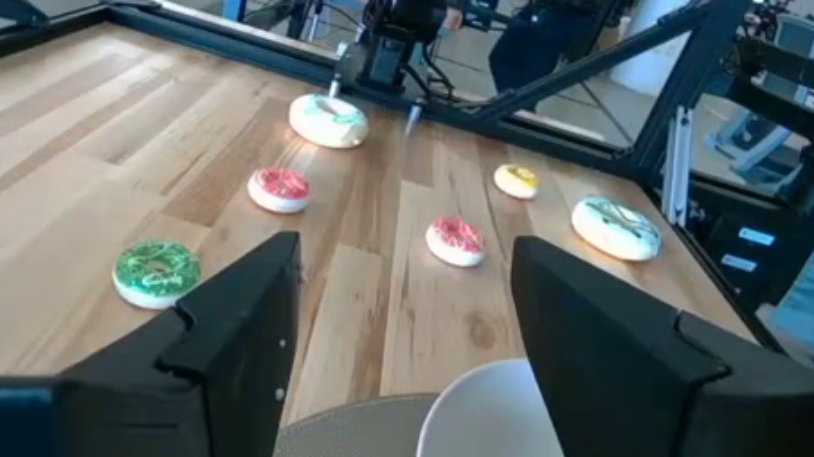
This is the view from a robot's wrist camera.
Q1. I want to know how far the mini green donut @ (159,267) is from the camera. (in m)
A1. About 0.335 m.

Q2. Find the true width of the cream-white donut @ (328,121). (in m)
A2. About 0.083 m.

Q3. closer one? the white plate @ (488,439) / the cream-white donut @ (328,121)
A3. The white plate.

